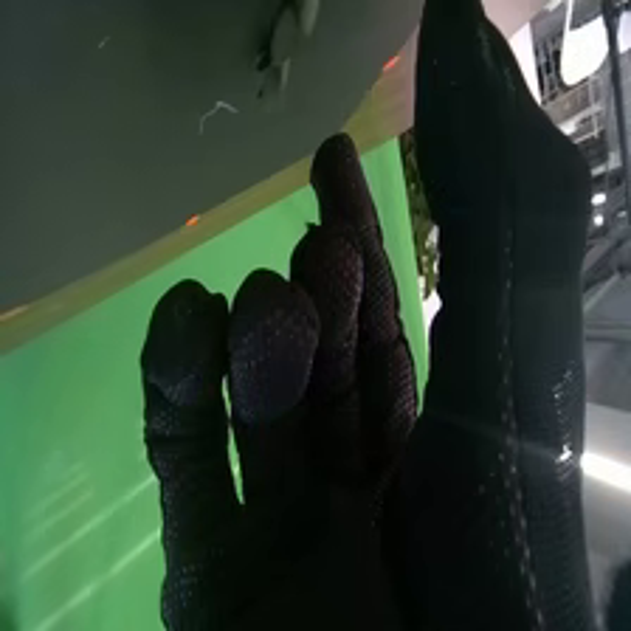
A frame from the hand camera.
Taking depth into account, point <23, 319> and point <77, 249> are 0.16 meters apart.
The estimated distance from point <404, 263> to point <415, 325> is 0.16 meters.
From where the picture was taken, point <404, 263> is about 1.40 meters away.
The photo places point <573, 54> at a depth of 1.89 meters.
